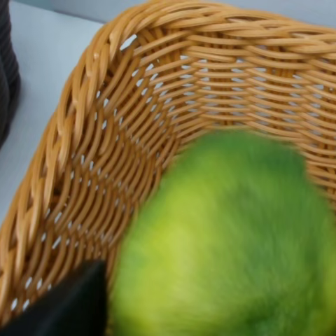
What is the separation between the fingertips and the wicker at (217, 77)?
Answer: 10.5 cm
